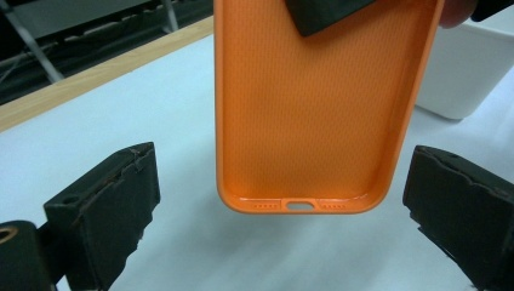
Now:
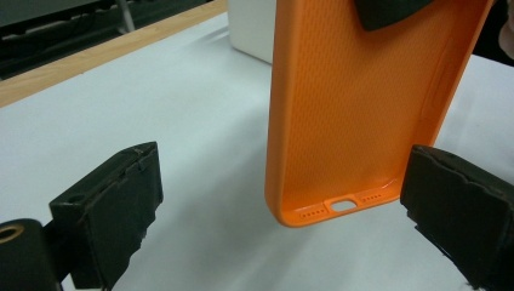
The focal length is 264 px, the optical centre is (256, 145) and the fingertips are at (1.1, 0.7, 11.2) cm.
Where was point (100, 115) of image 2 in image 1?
[145, 111]
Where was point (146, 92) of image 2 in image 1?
[187, 89]
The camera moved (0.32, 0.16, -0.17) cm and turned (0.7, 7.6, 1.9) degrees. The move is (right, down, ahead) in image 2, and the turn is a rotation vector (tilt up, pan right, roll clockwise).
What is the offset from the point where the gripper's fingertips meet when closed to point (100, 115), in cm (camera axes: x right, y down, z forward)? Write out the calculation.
Same point in image 1: (145, 111)
Lens distortion: small
Corrected for the turn = (145, 111) rotated by (-0.7, -7.6, -1.9) degrees = (100, 117)
Parallax in y = 117 - 115 = 2 px, too small to triangulate
Depth ≈ 28.0 cm
Right of the camera ≈ -16.7 cm
Down from the camera ≈ -3.2 cm
From the fingertips = (right, down, depth) - fingertips = (-16.7, -3.2, 28.0) - (1.1, 0.7, 11.2) = (-17.8, -3.9, 16.8) cm
Between the fingers? no
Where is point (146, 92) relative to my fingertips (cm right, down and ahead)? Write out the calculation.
Same point in image 1: (187, 89)
Lens distortion: small
Corrected for the turn = (187, 89) rotated by (-0.7, -7.6, -1.9) degrees = (146, 93)
Parallax in y = 93 - 92 = 1 px, too small to triangulate
Depth ≈ 30.9 cm
Right of the camera = (x - centre x) * depth / focal length = (146 - 256) * 30.9 / 264 = -12.9 cm
Down from the camera = (y - centre y) * depth / focal length = (92 - 145) * 30.9 / 264 = -6.2 cm
From the fingertips = (right, down, depth) - fingertips = (-12.9, -6.2, 30.9) - (1.1, 0.7, 11.2) = (-14.0, -6.9, 19.7) cm
Between the fingers? no
